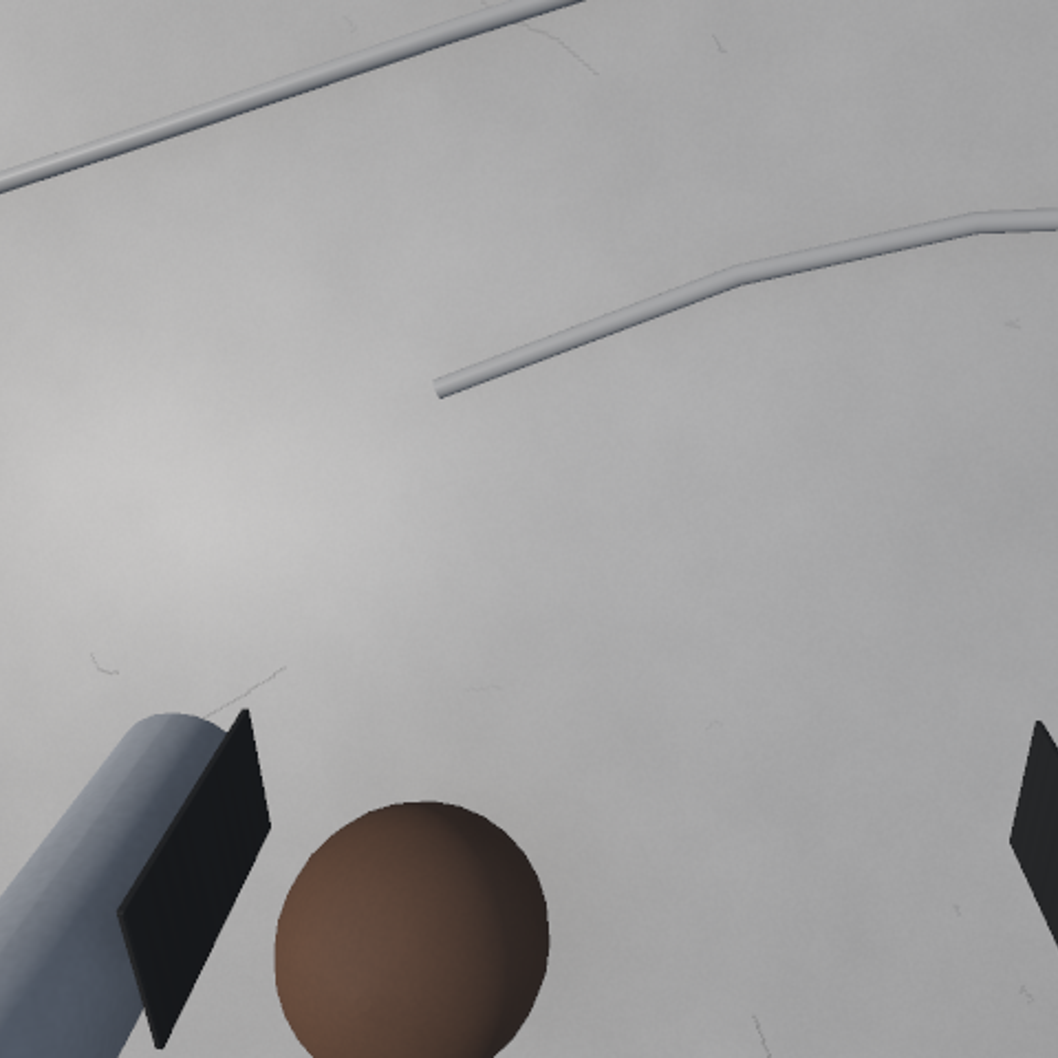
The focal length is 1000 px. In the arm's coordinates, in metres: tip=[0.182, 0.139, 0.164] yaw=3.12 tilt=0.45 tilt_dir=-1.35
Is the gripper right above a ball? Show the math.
Ball: at (413, 937)
Spot straight below the gripper: (682, 681)
Gap right in the picture ≈ -0.034 m
Gap up in the picture ≈ -0.031 m
Picture right, in the arm's axes = (cos(yaw), sin(yaw)) = (cos(3.12), sin(3.12)) = (-1.000, 0.022)
Picture up, in the arm's axes = (-sin(yaw), cos(yaw)) = (-0.022, -1.000)
Move = gap right × picture right + gap up × picture up = -0.034 × (-1.000, 0.022) + (-0.031) × (-0.022, -1.000) = (0.035, 0.030) m
New position = tip + move = (0.182, 0.139) + (0.035, 0.030) = (0.217, 0.169) m
Distance to move = √(0.035² + 0.030²) = 0.046 m
Lined up (within 0.02 m)? 0.046 ≥ 0.02, so no
